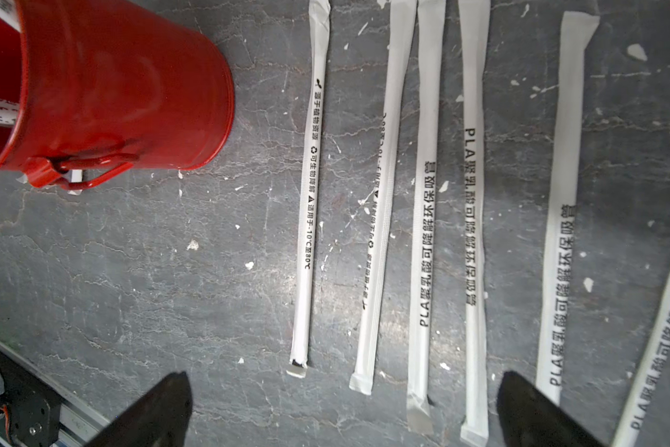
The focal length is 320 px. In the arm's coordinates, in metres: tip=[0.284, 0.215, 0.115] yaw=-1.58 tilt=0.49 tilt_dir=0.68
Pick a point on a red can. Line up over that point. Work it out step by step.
Red can: pixel (119, 82)
Where the gripper would land: (406, 279)
Error right in the image ≈ -0.121 m
Error up in the image ≈ 0.097 m
Image right, in the arm's axes = (cos(yaw), sin(yaw)) = (cos(-1.58), sin(-1.58)) = (-0.009, -1.000)
Image up, in the arm's axes = (-sin(yaw), cos(yaw)) = (1.000, -0.009)
Move = error right · image right + error up · image up = -0.121 · (-0.009, -1.000) + 0.097 · (1.000, -0.009) = (0.098, 0.120) m
New position = tip + move = (0.284, 0.215) + (0.098, 0.120) = (0.382, 0.335) m
Length of the move = √(0.098² + 0.120²) = 0.155 m
Lined up before moving (within 0.02 m)? 0.155 ≥ 0.02, so no
